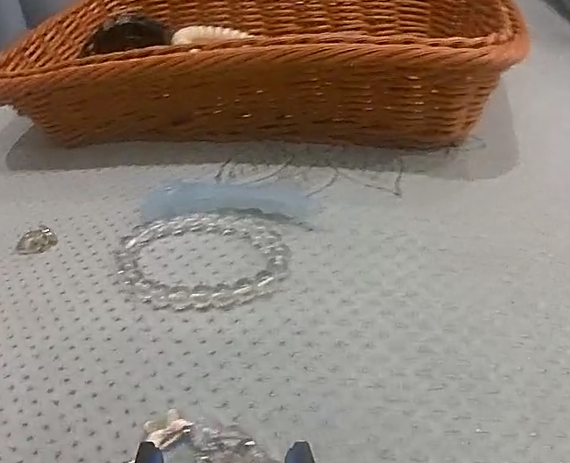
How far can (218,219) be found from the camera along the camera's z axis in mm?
221

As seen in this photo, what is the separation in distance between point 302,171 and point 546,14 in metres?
0.42

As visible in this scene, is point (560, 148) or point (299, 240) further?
point (560, 148)

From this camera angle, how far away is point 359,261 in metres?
0.19

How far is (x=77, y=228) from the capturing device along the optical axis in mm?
234

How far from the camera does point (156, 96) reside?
254mm

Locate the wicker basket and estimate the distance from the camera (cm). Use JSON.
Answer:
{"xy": [272, 88], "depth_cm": 23.6}

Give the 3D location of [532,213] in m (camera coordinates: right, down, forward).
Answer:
(0.105, -0.011, 0.214)

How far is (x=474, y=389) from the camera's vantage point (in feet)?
0.49

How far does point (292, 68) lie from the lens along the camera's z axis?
21.3 cm

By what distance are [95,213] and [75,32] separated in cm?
18.2

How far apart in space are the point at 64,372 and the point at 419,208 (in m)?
0.15

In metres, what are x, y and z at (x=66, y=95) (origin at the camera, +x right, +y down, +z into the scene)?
(-0.107, -0.072, 0.252)

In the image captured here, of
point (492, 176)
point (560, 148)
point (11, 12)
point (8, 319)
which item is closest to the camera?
point (8, 319)

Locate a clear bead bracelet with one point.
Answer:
(200, 270)

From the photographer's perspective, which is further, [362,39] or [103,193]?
[103,193]

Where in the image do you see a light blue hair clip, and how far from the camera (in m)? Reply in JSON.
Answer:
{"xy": [228, 198], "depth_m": 0.220}

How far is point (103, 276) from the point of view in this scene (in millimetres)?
205

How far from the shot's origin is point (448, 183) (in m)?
0.23

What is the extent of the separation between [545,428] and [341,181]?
0.442ft
